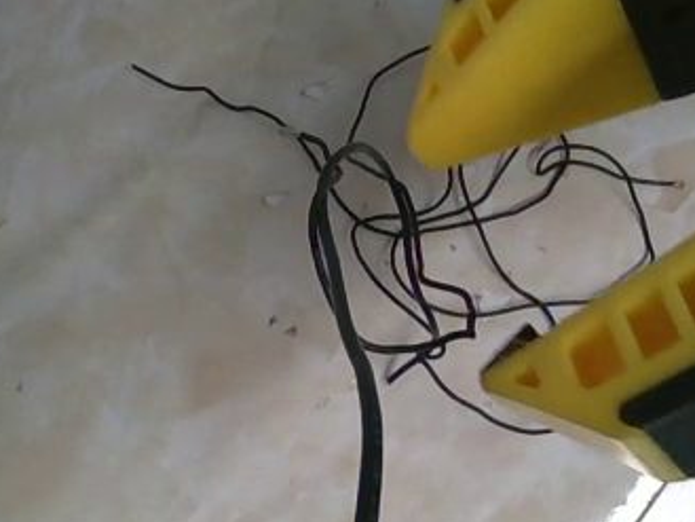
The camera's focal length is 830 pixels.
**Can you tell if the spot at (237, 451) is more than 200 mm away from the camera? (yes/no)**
Yes

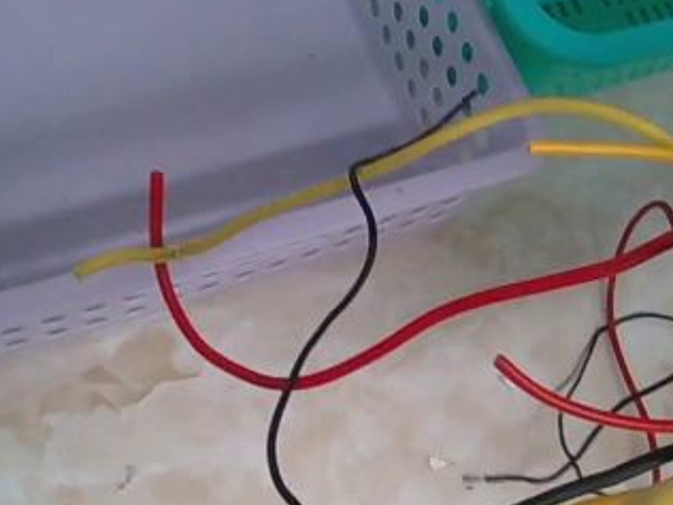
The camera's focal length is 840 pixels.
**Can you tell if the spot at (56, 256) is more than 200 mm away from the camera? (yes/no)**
Yes

